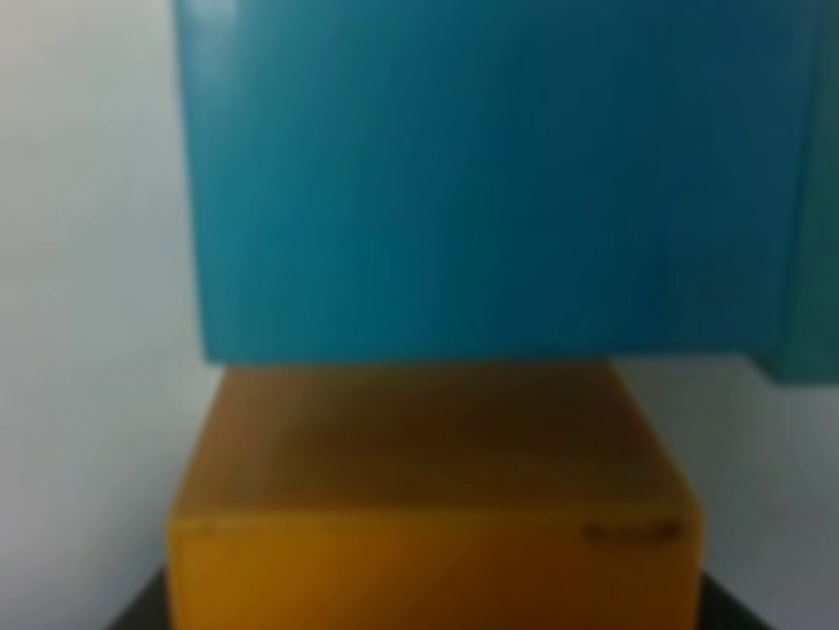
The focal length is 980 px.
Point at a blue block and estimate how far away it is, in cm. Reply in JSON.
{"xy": [485, 136], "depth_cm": 6.9}
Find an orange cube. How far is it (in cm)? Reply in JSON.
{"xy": [459, 532], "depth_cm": 8.1}
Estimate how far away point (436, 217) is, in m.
0.07
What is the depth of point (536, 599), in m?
0.08
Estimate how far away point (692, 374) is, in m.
0.11
